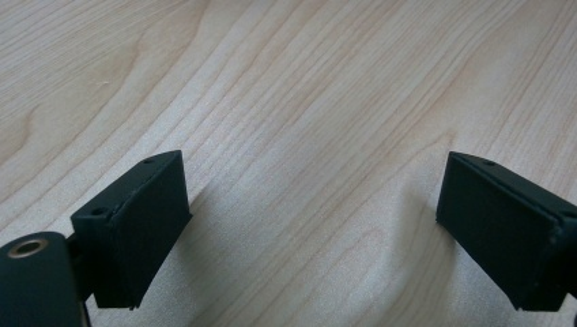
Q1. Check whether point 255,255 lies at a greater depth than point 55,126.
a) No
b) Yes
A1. a)

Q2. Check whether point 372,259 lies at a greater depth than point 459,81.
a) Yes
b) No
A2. b)

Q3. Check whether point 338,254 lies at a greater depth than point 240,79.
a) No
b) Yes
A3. a)

